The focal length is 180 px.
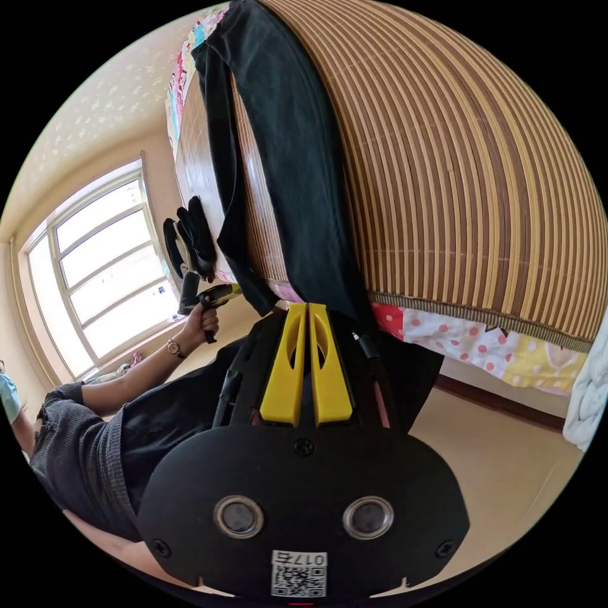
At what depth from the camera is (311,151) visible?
0.485ft

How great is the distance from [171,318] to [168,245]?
130.6cm

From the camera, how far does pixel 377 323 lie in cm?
20.9

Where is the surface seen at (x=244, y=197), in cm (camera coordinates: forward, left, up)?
(30.8, 12.5, 22.9)

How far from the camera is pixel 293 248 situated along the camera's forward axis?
9.55 inches

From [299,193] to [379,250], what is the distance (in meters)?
0.12

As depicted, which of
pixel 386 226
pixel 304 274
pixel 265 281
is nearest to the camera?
pixel 386 226

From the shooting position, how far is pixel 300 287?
272 millimetres

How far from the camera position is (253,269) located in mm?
408

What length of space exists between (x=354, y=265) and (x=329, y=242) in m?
0.04

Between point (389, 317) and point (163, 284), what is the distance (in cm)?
224.9

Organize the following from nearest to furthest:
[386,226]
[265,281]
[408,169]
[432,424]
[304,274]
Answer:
[408,169] < [386,226] < [304,274] < [265,281] < [432,424]

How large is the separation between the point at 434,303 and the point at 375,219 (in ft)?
0.32

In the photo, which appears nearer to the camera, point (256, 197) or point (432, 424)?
point (256, 197)

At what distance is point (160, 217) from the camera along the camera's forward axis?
1.28m

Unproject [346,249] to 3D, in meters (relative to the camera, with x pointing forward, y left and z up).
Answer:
(0.166, -0.040, 0.059)

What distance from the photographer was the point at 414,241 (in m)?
0.13

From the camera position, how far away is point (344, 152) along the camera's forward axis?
13.3cm

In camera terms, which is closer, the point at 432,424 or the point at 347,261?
the point at 347,261

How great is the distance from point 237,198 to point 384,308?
1.107 feet

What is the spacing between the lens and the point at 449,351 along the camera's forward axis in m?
0.15

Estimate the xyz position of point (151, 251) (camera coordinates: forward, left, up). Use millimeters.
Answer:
(1461, 1702, 650)

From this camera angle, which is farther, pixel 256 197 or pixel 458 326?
pixel 256 197
